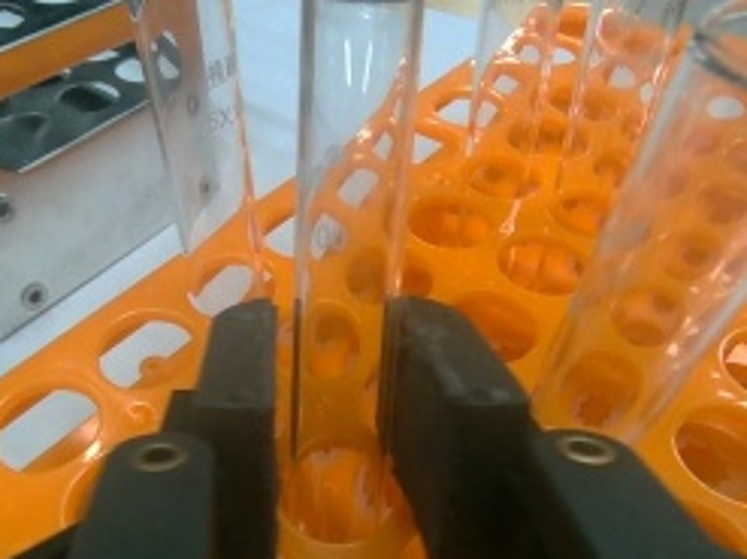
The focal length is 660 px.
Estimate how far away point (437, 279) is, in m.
0.131
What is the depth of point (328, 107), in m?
0.074
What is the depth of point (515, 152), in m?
0.161
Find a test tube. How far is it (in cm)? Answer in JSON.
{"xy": [361, 37], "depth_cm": 7.0}
